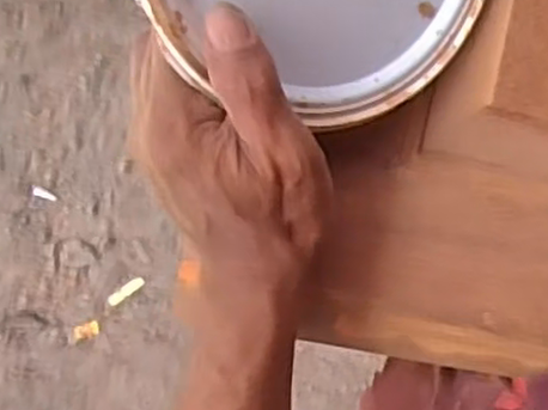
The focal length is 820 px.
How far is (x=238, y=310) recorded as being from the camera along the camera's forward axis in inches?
14.47

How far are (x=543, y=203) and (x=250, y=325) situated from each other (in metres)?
0.159

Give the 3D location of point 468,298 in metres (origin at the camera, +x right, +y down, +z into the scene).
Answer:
(0.100, 0.048, 0.421)

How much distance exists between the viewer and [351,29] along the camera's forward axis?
14.44 inches

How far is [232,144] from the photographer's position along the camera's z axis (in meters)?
0.339

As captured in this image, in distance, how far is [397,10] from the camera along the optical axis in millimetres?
376

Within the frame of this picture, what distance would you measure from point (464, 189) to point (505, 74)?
62mm

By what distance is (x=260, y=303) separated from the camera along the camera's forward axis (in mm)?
365

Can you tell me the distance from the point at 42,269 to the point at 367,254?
3.162ft

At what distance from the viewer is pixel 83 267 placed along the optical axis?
1293 mm

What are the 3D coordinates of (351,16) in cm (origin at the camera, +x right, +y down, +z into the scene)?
(3.5, -8.5, 36.5)

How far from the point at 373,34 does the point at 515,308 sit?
6.33 inches

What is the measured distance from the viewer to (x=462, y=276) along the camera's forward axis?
419 mm

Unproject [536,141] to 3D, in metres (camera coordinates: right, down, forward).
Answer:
(0.132, -0.031, 0.402)

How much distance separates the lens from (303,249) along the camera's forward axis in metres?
0.363

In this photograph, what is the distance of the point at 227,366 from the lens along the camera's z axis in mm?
363
